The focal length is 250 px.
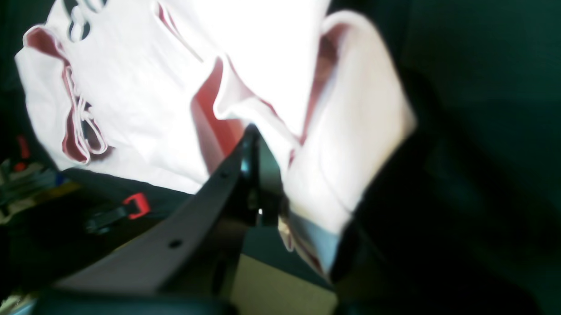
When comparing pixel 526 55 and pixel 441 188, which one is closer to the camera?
pixel 526 55

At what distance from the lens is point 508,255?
11.3 cm

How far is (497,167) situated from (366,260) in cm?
8.6

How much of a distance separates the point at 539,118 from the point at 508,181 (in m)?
0.028

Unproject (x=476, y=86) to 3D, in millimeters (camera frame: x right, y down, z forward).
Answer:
(78, -29, 97)

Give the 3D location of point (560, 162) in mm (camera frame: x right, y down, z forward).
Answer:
(107, 2, 92)

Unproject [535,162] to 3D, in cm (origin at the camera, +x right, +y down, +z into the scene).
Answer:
(10.1, 0.2, 9.6)

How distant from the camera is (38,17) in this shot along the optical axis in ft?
0.944

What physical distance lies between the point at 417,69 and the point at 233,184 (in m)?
0.092

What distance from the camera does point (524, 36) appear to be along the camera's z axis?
0.084 metres

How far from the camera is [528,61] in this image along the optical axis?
86mm

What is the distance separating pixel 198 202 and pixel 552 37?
128 millimetres

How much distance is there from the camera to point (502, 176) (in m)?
0.104

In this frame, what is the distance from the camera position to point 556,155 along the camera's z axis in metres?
0.091

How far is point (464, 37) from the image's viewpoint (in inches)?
3.71

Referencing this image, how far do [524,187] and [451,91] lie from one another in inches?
1.97

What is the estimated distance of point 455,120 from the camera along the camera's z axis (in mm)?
106

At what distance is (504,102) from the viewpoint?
3.71 inches

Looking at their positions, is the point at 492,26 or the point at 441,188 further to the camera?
the point at 441,188
